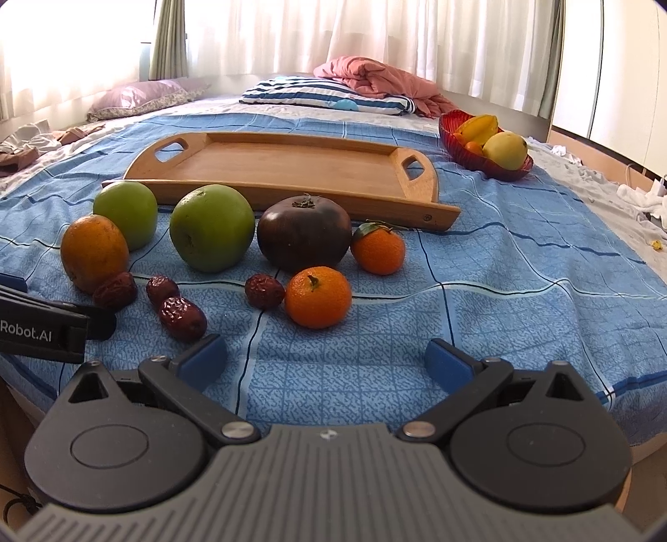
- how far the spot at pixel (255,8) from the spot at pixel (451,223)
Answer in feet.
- ~6.1 ft
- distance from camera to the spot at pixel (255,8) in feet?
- ~4.3 ft
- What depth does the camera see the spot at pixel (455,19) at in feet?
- ~4.1 ft
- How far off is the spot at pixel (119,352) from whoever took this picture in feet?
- ~0.4 ft
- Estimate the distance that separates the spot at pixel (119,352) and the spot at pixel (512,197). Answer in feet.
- ~1.7 ft
